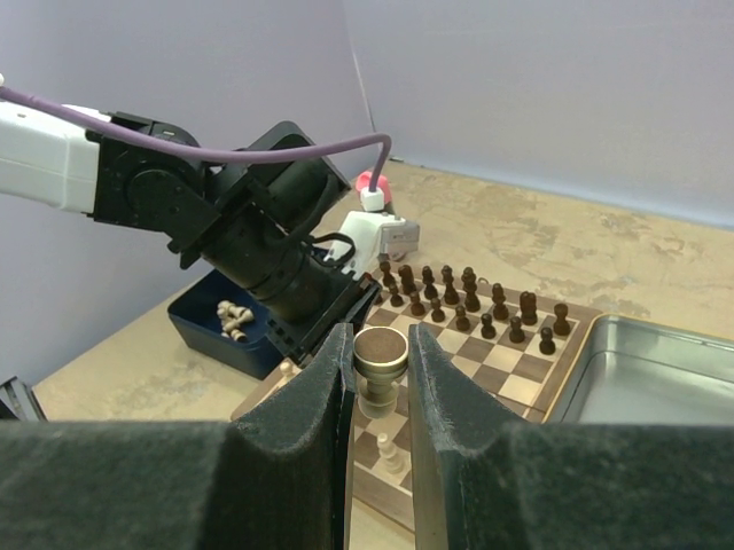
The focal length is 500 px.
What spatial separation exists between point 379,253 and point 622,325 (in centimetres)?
23.8

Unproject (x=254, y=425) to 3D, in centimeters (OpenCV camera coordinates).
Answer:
(-1.7, 2.3, 7.5)

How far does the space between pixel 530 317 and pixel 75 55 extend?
644 mm

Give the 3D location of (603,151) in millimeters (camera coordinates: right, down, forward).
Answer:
(333, -173, 686)

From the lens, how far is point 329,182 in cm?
36.3

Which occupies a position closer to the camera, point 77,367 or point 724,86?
point 724,86

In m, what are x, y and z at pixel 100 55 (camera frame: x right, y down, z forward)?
(-0.348, -0.287, 0.665)

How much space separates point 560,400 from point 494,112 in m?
0.51

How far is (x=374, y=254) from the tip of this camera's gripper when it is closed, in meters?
0.27

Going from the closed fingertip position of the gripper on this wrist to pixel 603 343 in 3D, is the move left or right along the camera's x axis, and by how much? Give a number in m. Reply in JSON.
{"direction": "right", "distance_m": 0.225}

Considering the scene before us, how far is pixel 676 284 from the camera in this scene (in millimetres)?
537

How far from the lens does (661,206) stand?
665 mm

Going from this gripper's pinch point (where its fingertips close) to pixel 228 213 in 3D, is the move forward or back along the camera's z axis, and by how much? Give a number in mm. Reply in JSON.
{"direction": "forward", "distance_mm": 199}

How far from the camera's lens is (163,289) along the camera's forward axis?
0.82 meters

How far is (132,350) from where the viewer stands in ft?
2.31

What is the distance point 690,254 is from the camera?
0.57 m

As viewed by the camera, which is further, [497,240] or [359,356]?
[497,240]

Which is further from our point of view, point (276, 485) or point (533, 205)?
point (533, 205)

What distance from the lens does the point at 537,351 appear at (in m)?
0.48

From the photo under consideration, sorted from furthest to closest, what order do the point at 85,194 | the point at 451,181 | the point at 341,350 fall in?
the point at 451,181 → the point at 85,194 → the point at 341,350

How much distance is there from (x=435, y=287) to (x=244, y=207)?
29.2 cm

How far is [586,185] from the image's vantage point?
0.73 m

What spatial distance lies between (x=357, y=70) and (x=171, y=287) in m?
0.52

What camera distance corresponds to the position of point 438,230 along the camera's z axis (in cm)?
74.7

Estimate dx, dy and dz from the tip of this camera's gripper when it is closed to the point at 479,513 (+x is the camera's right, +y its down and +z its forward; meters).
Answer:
(0.006, 0.005, -0.103)

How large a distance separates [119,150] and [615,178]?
63.7 cm

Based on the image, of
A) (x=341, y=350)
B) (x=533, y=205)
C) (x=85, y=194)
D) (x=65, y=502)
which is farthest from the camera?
(x=533, y=205)
